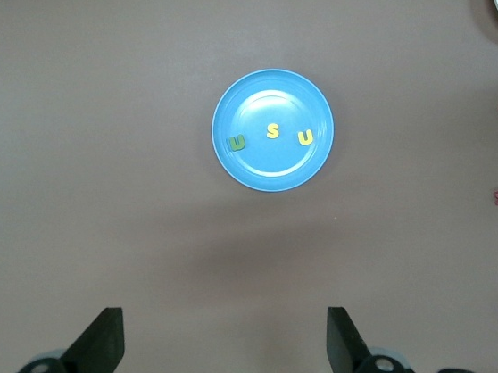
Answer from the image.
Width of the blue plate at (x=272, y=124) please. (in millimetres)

197 millimetres

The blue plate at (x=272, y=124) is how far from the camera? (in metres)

0.577 metres

